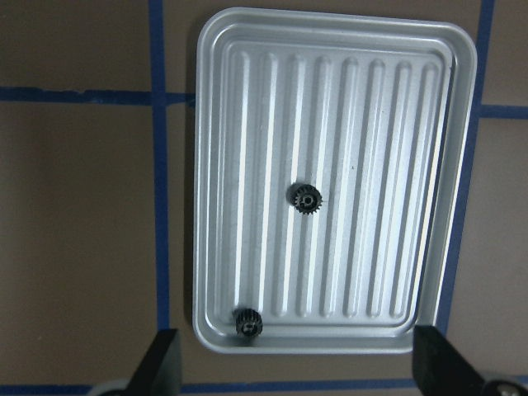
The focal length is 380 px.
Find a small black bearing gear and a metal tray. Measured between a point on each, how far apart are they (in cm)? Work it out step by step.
Small black bearing gear: pixel (307, 197), depth ≈ 29.2 cm
Metal tray: pixel (345, 105), depth ≈ 28.6 cm
Difference in the image plane ≈ 7.4 cm
Depth difference = 29.2 - 28.6 = 0.6 cm
Total distance = √(difference in the image plane² + depth difference²) = √(7.4² + 0.6²) = 7.4 cm
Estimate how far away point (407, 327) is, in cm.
33.1
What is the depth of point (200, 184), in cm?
28.9
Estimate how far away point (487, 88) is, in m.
0.29
